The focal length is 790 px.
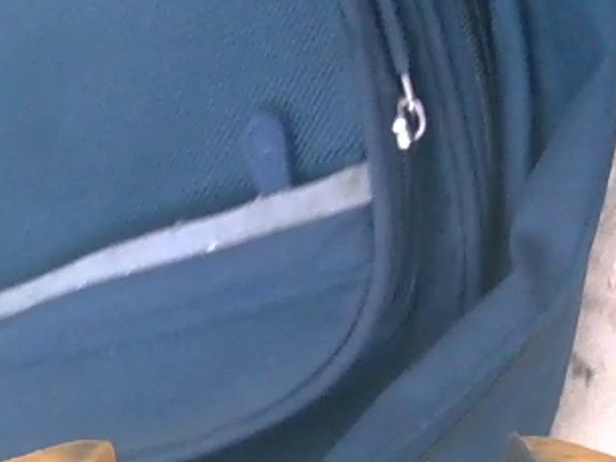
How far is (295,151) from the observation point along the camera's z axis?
19.2 centimetres

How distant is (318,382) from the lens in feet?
0.615

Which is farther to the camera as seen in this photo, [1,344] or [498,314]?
[1,344]

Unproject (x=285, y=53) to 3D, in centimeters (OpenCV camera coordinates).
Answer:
(-0.5, -4.4, 19.3)

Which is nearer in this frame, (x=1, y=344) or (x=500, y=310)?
(x=500, y=310)

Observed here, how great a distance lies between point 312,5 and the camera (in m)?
0.189

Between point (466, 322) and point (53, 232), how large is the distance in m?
0.127

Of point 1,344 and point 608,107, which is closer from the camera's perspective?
point 608,107

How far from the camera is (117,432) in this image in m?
0.215

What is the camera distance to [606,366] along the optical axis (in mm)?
212

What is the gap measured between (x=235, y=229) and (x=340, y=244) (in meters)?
0.029

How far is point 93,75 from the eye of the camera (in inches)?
8.87

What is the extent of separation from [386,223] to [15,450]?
138mm

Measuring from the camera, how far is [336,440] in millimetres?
193

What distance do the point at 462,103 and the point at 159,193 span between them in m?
0.084

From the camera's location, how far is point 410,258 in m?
0.186

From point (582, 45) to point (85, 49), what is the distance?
0.138 metres

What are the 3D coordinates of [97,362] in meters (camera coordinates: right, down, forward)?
(-0.059, 0.036, 0.221)

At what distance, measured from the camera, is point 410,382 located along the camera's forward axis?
0.173 meters

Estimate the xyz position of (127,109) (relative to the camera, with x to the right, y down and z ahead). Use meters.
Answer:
(-0.050, -0.034, 0.218)

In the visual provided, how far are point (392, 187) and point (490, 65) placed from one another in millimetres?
39
